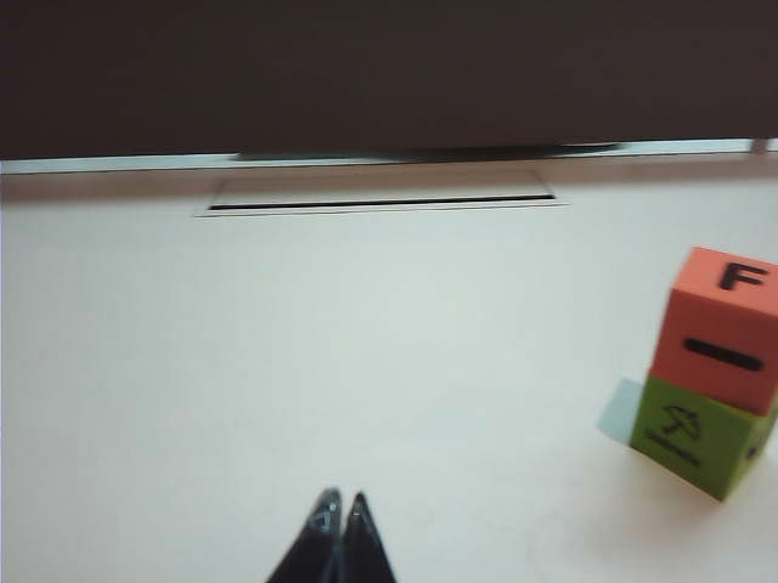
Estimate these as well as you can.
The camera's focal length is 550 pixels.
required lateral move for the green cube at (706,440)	right
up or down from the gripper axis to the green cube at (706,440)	down
